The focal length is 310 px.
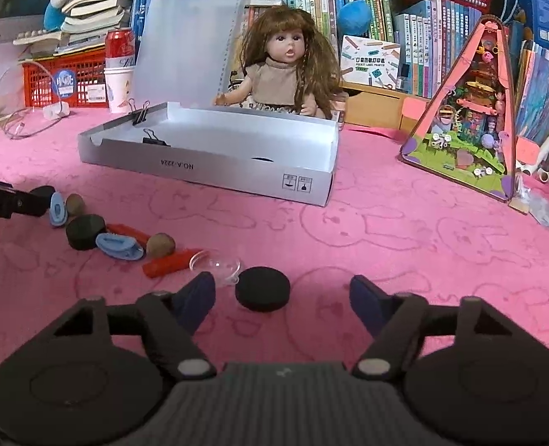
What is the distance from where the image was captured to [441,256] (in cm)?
23.7

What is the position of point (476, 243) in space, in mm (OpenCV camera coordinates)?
(198, 23, 259)

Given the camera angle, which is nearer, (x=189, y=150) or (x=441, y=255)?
(x=441, y=255)

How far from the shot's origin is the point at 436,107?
374 mm

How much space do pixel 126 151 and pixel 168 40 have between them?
382 millimetres

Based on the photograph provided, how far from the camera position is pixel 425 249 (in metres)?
0.24

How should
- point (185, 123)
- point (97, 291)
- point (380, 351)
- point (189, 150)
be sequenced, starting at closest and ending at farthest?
point (380, 351), point (97, 291), point (189, 150), point (185, 123)

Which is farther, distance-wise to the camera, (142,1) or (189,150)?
(142,1)

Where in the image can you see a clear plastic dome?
(216, 265)

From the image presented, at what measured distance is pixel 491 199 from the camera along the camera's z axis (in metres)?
0.36

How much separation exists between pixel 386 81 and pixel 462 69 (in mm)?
237

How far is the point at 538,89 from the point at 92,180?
0.80m

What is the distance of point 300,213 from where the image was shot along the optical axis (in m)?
0.28

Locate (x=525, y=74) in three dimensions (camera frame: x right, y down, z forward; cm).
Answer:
(52.8, -30.4, 43.2)

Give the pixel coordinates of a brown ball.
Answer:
(161,246)

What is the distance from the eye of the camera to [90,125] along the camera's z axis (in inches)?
19.26

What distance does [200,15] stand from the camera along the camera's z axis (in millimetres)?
511

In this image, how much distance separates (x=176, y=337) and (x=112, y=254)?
0.506 feet

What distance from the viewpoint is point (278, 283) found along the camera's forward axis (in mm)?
188
